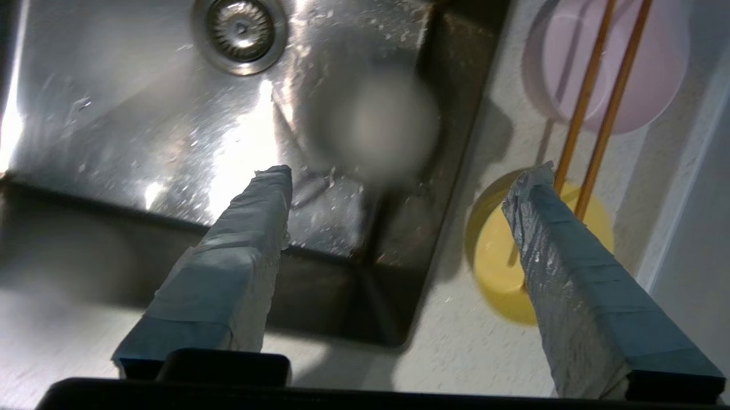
Checking the surface at 90,200 against the surface at 585,214, the farther from the camera turns out to be the surface at 90,200.
The camera depth at the surface at 376,328 is 35.9 cm.
The surface at 373,341 lies at a distance from the surface at 376,328 of about 2.0 cm.
The depth of the surface at 373,341 is 34.0 cm.
